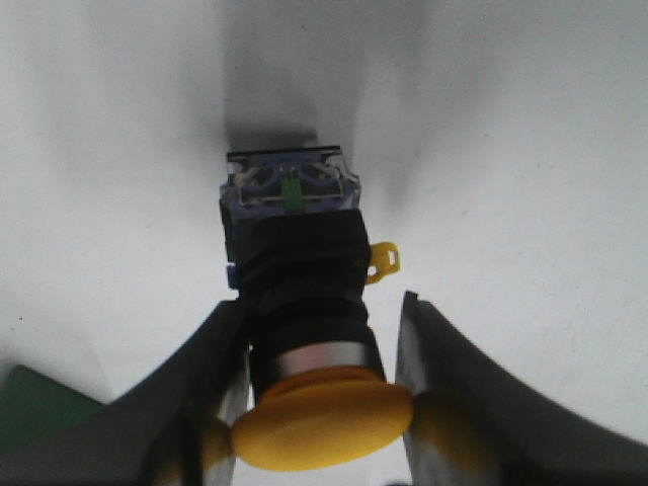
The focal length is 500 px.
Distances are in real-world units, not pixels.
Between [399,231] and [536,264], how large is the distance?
0.158 feet

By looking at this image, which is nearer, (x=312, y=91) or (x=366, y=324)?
(x=366, y=324)

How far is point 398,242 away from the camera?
6.50 inches

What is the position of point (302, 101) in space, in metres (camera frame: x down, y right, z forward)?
(-0.033, -0.006, 0.139)

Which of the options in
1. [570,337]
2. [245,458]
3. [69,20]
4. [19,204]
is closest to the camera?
[245,458]

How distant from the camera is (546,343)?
188mm

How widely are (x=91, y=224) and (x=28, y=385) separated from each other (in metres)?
0.085

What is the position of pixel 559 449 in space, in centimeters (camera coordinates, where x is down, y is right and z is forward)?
(2.7, 2.8, 6.0)

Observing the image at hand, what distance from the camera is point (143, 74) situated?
13.7 centimetres

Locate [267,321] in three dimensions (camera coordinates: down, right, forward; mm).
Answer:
(22, -12, 106)

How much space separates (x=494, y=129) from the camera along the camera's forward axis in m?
0.142

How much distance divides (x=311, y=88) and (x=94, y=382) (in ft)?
0.519

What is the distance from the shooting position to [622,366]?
0.194 metres

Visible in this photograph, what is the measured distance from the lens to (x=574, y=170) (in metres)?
0.148

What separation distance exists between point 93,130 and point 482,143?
0.114 m

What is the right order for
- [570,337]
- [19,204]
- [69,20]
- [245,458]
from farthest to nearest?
[570,337] > [19,204] > [69,20] > [245,458]

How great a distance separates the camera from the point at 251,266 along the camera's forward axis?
11.1 centimetres

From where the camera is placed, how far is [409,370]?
0.110 metres

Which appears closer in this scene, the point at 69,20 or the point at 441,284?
the point at 69,20

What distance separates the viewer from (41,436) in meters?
0.192

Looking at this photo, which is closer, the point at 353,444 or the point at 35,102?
the point at 353,444

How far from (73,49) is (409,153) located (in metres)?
0.097

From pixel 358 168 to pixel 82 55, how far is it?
82 millimetres
